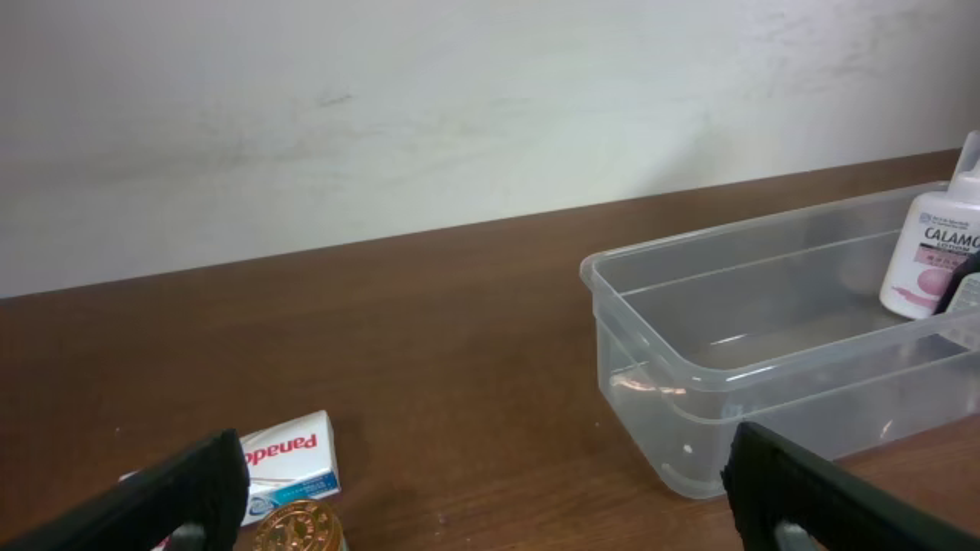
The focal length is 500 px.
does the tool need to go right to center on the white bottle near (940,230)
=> yes
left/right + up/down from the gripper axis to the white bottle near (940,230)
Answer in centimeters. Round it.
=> 32 right, 5 down
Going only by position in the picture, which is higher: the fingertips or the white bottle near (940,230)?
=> the white bottle near (940,230)
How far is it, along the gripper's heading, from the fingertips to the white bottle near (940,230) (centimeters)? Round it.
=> 26
